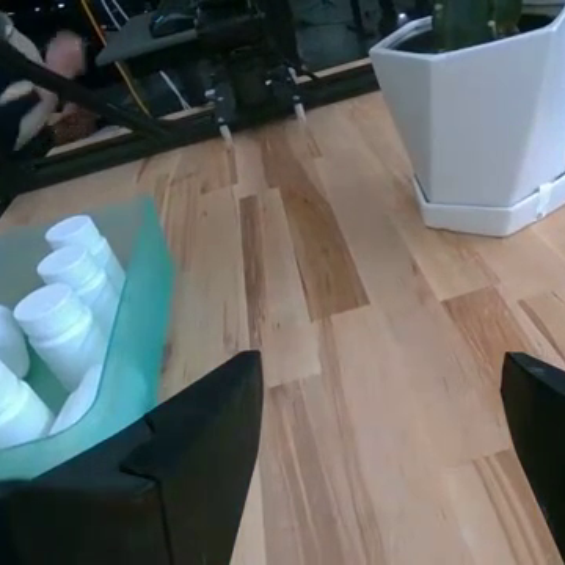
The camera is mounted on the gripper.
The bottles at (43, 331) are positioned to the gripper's left.
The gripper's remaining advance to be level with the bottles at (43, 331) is 18 centimeters.
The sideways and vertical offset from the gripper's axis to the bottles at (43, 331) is 19 centimeters to the left and 8 centimeters down.
